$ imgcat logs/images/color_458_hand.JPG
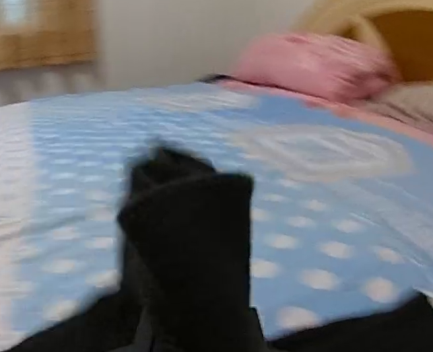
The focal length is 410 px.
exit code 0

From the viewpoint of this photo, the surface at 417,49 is 1293 mm away.
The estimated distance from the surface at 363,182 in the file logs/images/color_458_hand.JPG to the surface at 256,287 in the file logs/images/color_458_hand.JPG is 327 mm.
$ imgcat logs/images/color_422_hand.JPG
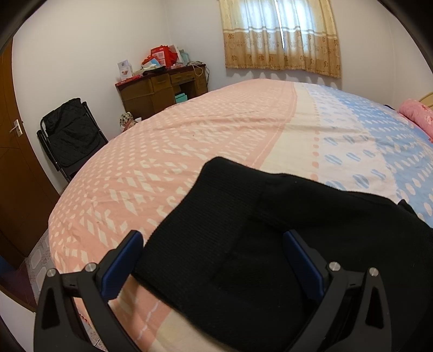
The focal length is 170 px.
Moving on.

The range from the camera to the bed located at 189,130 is 279 mm.
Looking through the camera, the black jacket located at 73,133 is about 1060 mm away.
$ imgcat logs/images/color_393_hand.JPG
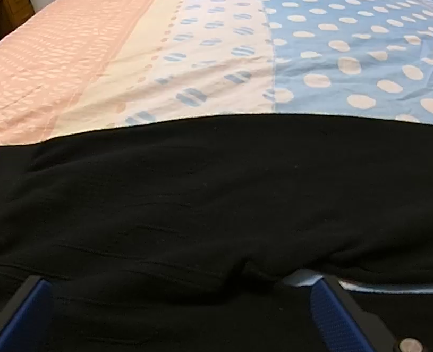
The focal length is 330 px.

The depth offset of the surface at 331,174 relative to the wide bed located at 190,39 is -199 mm.
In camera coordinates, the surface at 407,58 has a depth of 362 mm.
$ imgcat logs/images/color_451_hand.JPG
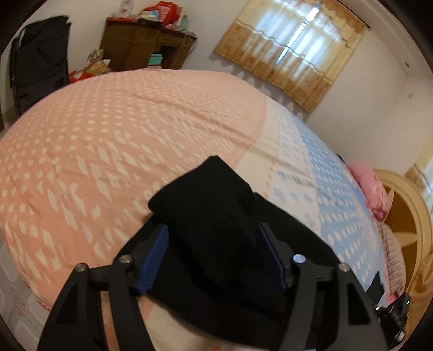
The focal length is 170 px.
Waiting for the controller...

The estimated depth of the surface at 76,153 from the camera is 126 mm.
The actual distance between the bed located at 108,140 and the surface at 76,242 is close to 117 mm.
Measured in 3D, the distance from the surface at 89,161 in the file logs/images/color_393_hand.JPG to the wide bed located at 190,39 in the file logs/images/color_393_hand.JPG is 267 mm.
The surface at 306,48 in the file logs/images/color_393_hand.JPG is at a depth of 384 mm.
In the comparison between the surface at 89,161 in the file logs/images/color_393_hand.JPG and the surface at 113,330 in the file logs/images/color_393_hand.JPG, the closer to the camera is the surface at 113,330 in the file logs/images/color_393_hand.JPG.
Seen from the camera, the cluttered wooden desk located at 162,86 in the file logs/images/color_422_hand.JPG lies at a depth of 1450 mm.
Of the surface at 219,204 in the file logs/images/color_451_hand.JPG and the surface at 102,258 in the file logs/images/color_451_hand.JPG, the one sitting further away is the surface at 219,204 in the file logs/images/color_451_hand.JPG.
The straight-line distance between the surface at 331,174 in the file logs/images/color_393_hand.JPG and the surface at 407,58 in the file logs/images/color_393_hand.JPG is 268 mm.
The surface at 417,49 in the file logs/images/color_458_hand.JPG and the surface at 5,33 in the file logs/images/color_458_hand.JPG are 1958 mm apart.
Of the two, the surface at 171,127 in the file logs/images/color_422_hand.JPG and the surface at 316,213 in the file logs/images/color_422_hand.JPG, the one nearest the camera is the surface at 316,213 in the file logs/images/color_422_hand.JPG.
